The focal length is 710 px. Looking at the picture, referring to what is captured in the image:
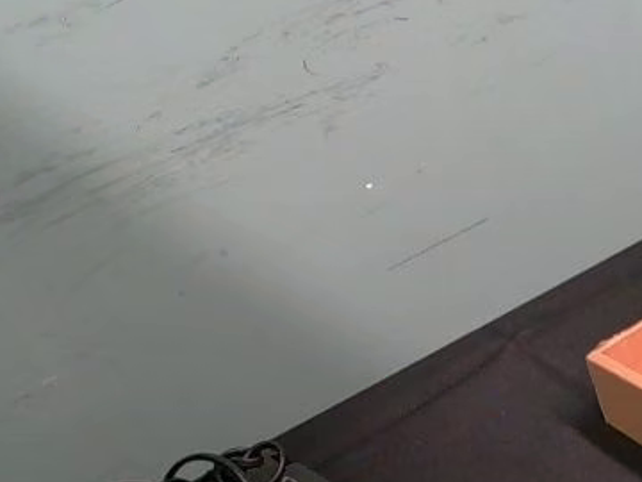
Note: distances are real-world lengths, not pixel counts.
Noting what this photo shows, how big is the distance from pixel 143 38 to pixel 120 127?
79 millimetres

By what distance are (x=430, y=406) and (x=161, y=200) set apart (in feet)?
1.183

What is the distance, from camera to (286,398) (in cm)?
74.0

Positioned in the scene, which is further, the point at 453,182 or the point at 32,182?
the point at 453,182

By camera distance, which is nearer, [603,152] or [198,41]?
[198,41]

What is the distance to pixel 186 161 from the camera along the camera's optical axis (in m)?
0.658

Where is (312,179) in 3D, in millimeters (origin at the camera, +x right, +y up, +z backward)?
(-7, 59, -691)

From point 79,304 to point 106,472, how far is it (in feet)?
0.594

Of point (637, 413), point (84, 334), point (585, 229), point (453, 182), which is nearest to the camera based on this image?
point (637, 413)

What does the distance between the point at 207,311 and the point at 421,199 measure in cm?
24.4

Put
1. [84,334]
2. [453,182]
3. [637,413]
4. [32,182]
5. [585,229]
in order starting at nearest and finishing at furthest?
[637,413], [32,182], [84,334], [453,182], [585,229]

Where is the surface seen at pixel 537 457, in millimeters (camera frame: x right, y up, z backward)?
(104, -104, -327)

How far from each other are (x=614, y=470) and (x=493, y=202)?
1.546 feet

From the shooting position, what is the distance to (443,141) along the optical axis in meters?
0.716

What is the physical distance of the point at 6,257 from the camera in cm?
64.0

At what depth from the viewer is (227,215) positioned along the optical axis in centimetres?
67.9

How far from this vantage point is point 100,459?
27.74 inches

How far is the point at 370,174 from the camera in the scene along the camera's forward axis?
27.72 inches

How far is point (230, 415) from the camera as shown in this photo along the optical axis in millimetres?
728

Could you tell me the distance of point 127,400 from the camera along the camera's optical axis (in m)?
0.697

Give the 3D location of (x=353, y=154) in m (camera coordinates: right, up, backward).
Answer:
(0.033, 0.084, -0.696)

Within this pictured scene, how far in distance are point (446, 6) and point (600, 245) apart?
32.3 cm
